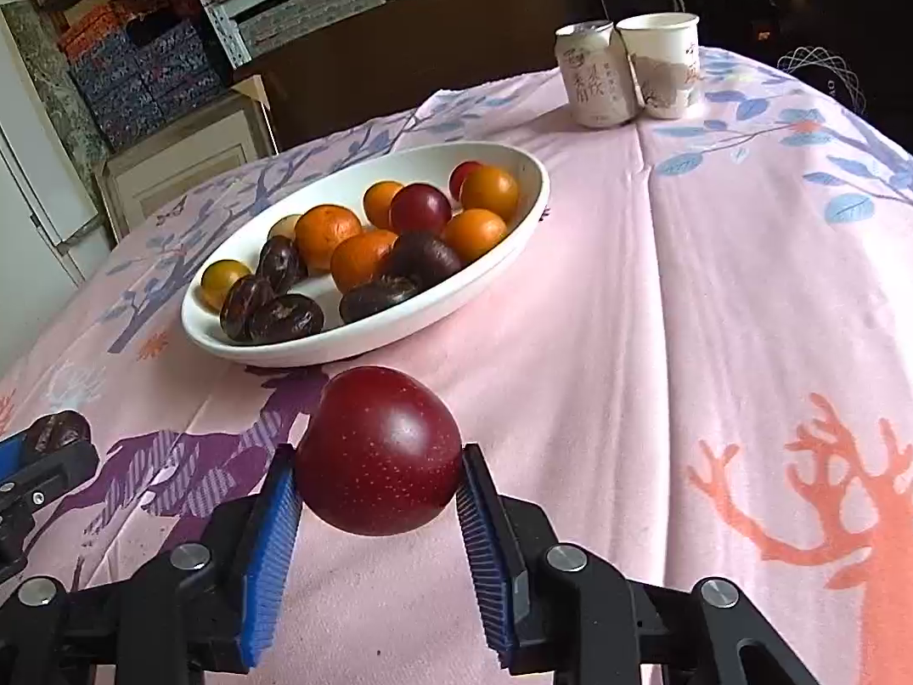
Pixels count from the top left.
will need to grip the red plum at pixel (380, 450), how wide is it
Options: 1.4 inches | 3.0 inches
1.4 inches

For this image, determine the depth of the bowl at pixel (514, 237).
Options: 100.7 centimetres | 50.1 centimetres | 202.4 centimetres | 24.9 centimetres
24.9 centimetres

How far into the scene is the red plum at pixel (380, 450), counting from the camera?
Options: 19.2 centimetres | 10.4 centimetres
10.4 centimetres

